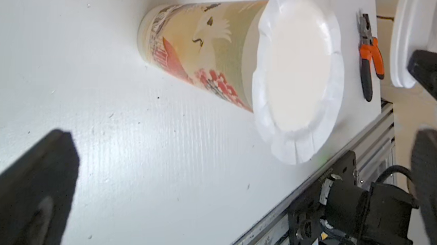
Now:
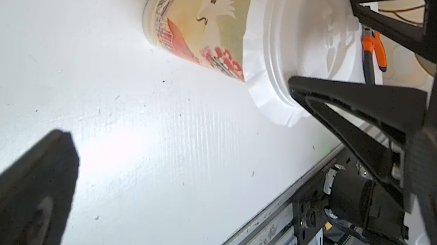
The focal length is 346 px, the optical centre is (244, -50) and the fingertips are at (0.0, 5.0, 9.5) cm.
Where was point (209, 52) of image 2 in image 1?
[203, 74]
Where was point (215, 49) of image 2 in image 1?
[210, 71]
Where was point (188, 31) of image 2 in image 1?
[183, 51]
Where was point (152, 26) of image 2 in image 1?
[147, 44]
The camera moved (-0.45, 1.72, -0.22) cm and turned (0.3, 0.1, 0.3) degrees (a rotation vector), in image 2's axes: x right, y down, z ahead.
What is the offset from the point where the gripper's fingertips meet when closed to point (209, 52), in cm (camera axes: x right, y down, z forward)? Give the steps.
Same point in image 1: (203, 74)
Lens distortion: small
Corrected for the turn = (203, 74) rotated by (-0.3, -0.1, -0.3) degrees = (203, 76)
Shift in y = 76 − 52 = 24 px
Pixels from centre = 76 − (-50) = 126 px
Depth = (focal length × move down − pixels from centre × move ahead) ÷ shift = (346 × 1.72 − 126 × (-0.22)) ÷ 24 = (595.12 − (-27.72)) ÷ 24 = 622.84 ÷ 24 = 26.0 cm
Right of the camera ≈ -2.7 cm
Down from the camera ≈ 7.1 cm
From the fingertips = (right, down, depth) − fingertips = (-2.7, 7.1, 26.0) − (0.0, 5.0, 9.5) = (-2.7, 2.1, 16.5) cm
Between the fingers? no
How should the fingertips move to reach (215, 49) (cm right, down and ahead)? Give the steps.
Same point in image 1: (210, 71)
Lens distortion: small
Corrected for the turn = (210, 71) rotated by (-0.3, -0.1, -0.3) degrees = (210, 73)
Shift in y = 73 − 49 = 24 px
Pixels from centre = 73 − (-50) = 123 px
Depth = (focal length × move down − pixels from centre × move ahead) ÷ shift = (346 × 1.72 − 123 × (-0.22)) ÷ 24 = (595.12 − (-27.06)) ÷ 24 = 622.18 ÷ 24 = 25.9 cm
Right of the camera ≈ -2.2 cm
Down from the camera ≈ 6.9 cm
From the fingertips = (right, down, depth) − fingertips = (-2.2, 6.9, 25.9) − (0.0, 5.0, 9.5) = (-2.2, 1.9, 16.4) cm
Between the fingers? no
